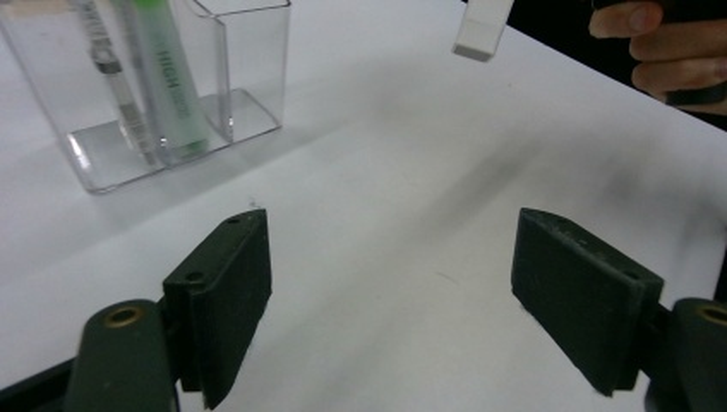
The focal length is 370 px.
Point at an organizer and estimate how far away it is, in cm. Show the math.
Pixel: (155, 72)
Endpoints: (38, 96), (283, 96)
Apparent size = 283 − 38 = 245 px
True size ≈ 12.7 cm
Distance from the camera = focal length × true size / apparent size = 370 × 12.7 / 245 = 19.2 cm
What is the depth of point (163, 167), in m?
0.218
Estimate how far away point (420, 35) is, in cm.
43.7
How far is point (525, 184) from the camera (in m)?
0.285
